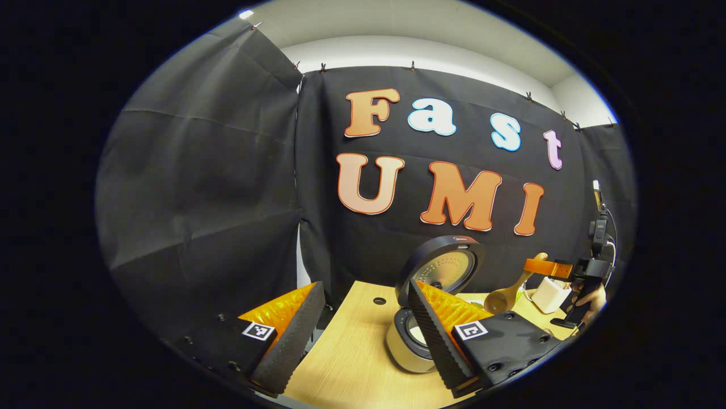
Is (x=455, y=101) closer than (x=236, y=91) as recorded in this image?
No

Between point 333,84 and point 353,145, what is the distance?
479 millimetres

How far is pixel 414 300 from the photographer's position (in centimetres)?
12.6

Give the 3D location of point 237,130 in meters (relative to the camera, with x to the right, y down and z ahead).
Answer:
(-0.468, -0.322, 0.499)

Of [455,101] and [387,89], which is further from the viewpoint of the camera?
[387,89]

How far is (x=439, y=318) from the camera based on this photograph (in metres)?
0.08

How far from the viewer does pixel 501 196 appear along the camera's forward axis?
26.94 inches

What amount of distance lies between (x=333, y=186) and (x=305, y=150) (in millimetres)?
275

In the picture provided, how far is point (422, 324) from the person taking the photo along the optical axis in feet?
0.31

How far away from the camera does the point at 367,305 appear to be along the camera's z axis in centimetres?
64.5

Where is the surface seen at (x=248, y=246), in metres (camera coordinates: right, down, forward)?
(-0.457, 0.182, 0.602)

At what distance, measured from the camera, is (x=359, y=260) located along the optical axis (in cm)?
95.2

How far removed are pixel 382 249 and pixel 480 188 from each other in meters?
0.58

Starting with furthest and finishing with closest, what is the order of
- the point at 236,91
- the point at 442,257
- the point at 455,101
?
1. the point at 455,101
2. the point at 236,91
3. the point at 442,257

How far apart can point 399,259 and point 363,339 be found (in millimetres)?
503

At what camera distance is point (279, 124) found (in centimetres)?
74.8

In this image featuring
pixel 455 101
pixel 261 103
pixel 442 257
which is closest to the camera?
pixel 442 257

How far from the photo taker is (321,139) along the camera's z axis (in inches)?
35.95

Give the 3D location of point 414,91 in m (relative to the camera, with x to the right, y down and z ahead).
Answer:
(0.264, -0.670, 0.731)

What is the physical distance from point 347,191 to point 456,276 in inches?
25.99

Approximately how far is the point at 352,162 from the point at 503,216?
2.672ft

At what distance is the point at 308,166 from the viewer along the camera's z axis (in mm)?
925

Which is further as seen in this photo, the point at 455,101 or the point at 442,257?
the point at 455,101
